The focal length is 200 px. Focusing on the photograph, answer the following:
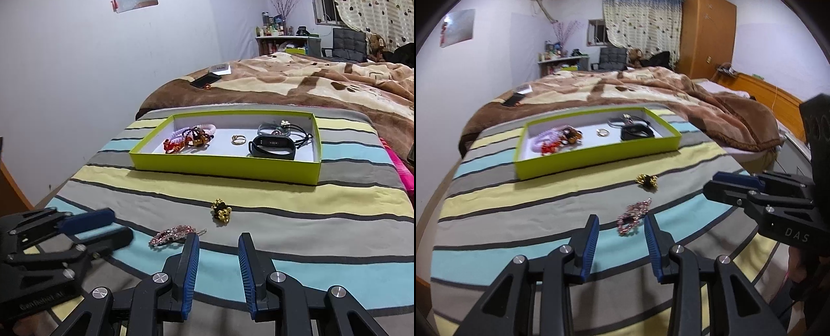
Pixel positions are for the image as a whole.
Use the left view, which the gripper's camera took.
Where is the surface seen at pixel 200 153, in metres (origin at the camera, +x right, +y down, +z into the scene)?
(-0.010, -0.024, 0.322)

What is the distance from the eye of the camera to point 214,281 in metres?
0.152

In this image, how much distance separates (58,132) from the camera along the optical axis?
1203 mm

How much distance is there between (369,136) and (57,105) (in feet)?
5.535

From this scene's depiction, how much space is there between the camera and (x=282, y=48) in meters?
2.139

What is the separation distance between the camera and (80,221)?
157 millimetres

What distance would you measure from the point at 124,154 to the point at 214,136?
0.608ft

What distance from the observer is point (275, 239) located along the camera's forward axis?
17.3 cm

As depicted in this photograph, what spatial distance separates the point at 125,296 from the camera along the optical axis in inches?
2.63

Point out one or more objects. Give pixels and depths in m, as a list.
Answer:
- striped blanket [317, 228]: 0.169 m

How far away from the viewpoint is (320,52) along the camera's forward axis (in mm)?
1894

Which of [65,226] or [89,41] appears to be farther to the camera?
[89,41]

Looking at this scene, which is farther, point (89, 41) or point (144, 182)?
point (89, 41)

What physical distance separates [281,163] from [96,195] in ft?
0.929

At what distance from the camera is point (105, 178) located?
33.1cm

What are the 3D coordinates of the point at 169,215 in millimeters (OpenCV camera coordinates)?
(-44, 55, 227)

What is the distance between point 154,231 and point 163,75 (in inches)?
68.14

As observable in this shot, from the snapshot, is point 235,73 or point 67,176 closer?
point 235,73
